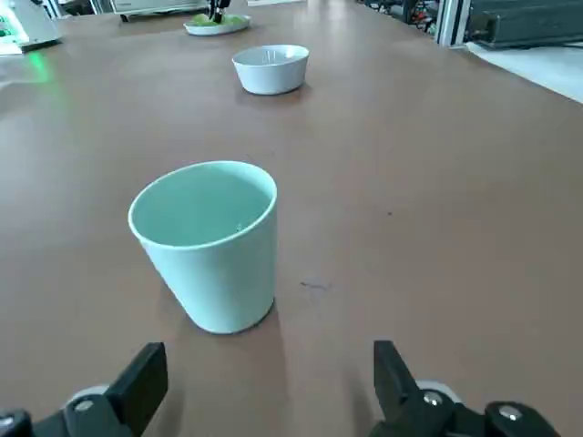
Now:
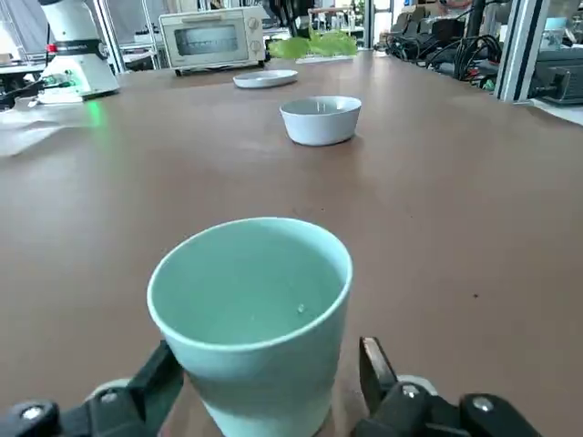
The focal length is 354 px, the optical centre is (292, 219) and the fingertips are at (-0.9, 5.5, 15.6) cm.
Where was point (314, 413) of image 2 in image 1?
[261, 298]
